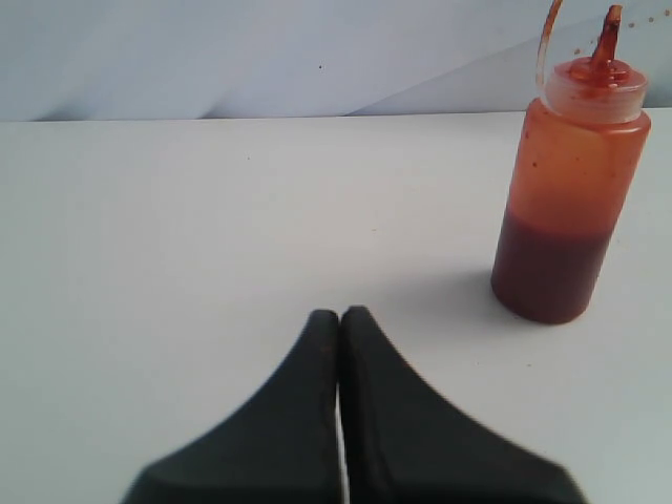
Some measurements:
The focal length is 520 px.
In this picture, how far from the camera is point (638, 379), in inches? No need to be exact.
The camera is 13 in from point (638, 379).
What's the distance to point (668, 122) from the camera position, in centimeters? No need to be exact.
I'd estimate 67 cm.
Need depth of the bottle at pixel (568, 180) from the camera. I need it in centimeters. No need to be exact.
I'd estimate 32 cm.
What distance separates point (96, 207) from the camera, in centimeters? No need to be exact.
It's about 51 cm away.
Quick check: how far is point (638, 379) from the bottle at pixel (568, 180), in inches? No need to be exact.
About 5 in apart.
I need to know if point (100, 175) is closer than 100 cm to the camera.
Yes.
